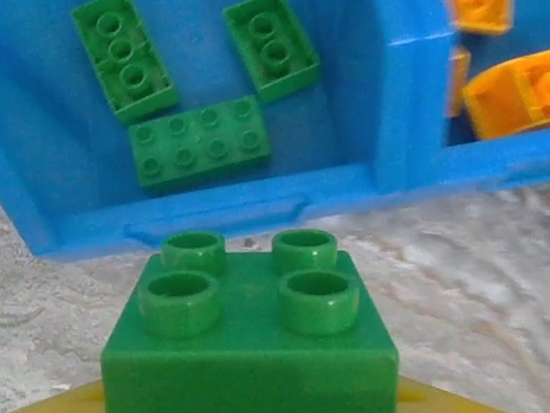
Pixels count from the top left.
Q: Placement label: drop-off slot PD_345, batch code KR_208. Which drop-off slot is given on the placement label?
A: PD_345
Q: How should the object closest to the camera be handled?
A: Keep a steady grip on its sides and lower it gently before letting go.
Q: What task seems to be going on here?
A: Sorting toy bricks by colour
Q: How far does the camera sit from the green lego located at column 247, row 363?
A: Looks like 2.3 in.
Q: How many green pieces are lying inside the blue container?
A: Three
